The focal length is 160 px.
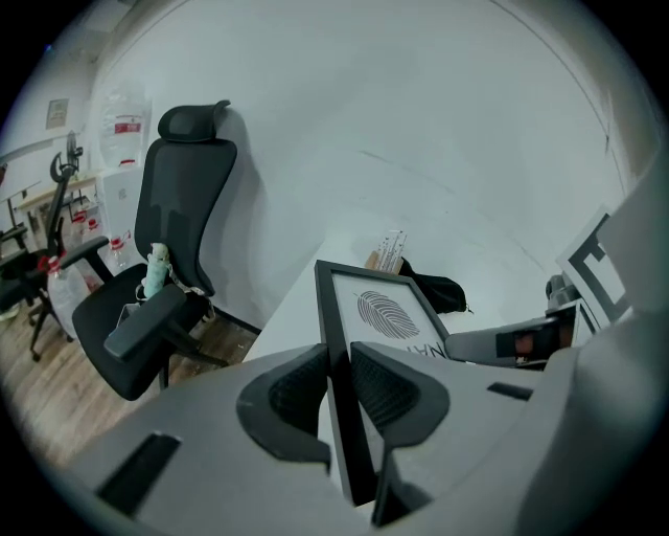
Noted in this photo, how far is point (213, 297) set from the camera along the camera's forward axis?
0.840 metres

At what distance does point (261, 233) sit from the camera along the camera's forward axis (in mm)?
588

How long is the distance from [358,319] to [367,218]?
0.422m

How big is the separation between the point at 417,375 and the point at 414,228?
513mm

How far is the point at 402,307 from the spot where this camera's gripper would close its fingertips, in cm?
9.0

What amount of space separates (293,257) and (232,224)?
304mm

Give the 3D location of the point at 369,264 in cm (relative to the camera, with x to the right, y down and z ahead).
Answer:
(10.1, -0.7, 45.9)

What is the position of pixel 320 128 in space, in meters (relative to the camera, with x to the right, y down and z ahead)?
(-0.046, -0.426, 0.394)

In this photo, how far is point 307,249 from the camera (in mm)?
584

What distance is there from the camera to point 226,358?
0.746 meters

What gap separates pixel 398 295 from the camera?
0.591ft

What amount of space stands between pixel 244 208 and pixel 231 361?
0.843m

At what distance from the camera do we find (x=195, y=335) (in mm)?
765

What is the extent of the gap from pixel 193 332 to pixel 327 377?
1177 mm

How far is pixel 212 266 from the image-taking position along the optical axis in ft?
2.355

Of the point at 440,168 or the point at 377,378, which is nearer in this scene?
the point at 377,378

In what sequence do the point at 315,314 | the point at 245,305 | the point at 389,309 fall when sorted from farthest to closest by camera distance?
the point at 245,305
the point at 315,314
the point at 389,309

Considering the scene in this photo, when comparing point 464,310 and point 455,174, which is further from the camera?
point 464,310

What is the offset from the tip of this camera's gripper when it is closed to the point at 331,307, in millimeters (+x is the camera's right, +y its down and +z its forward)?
(-11, -17, 28)

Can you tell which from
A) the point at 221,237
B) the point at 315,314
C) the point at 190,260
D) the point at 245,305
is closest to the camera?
the point at 315,314

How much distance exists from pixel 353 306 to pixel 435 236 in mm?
487

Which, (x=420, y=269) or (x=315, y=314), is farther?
(x=420, y=269)

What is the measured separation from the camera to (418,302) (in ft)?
0.602

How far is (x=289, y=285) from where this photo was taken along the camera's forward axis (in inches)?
26.58

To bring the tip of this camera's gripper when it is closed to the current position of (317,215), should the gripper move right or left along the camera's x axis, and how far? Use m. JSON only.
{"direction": "left", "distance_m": 0.069}

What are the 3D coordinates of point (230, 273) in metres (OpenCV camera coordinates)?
(-0.530, 0.036, 0.715)

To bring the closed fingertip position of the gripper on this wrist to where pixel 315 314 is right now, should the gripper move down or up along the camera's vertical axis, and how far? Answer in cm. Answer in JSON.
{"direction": "down", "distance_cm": 2.7}
